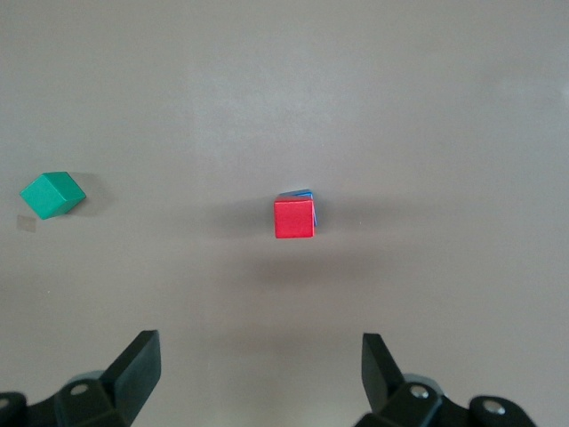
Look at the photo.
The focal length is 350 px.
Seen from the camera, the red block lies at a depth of 0.429 metres.
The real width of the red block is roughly 0.047 metres.
